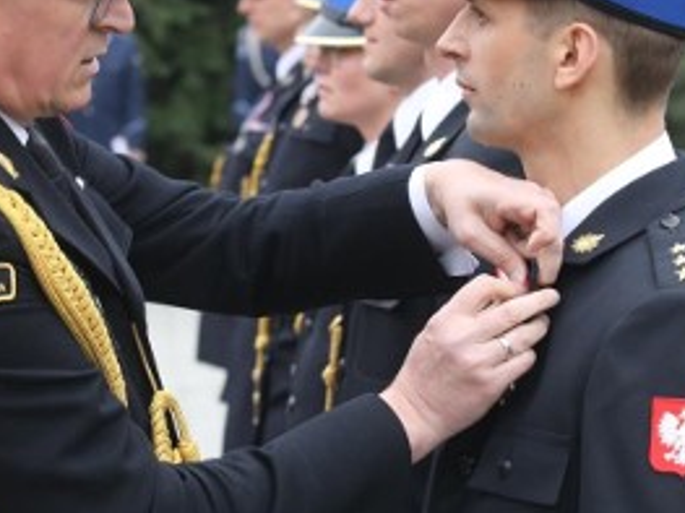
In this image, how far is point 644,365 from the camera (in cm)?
285

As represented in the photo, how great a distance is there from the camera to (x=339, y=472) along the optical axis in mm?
2956

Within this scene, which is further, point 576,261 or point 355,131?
point 355,131

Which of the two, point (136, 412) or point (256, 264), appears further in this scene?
point (256, 264)

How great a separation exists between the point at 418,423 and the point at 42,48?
0.68m

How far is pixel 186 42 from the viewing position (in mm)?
20349

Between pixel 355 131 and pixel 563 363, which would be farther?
pixel 355 131

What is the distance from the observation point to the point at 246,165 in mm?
7829

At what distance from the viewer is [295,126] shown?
659 cm

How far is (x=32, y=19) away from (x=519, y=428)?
32.0 inches

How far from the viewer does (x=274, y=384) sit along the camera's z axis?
6042mm

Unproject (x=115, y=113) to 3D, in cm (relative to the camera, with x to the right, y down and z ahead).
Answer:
(-147, -93, 1512)

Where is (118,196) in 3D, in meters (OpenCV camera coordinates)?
(-0.37, -0.10, 3.82)

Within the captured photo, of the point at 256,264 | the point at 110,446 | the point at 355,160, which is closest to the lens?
the point at 110,446

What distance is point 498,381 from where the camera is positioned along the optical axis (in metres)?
2.93

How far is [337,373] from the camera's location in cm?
466

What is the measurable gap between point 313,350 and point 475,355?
6.89 feet

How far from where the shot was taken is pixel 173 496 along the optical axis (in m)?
2.85

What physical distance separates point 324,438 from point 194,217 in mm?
884

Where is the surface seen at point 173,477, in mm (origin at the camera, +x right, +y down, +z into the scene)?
(-208, 272, 2871)

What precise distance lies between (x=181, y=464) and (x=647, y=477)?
0.59m

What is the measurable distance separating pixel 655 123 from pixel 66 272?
843mm

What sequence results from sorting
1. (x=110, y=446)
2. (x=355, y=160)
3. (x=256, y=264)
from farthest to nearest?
(x=355, y=160) > (x=256, y=264) > (x=110, y=446)
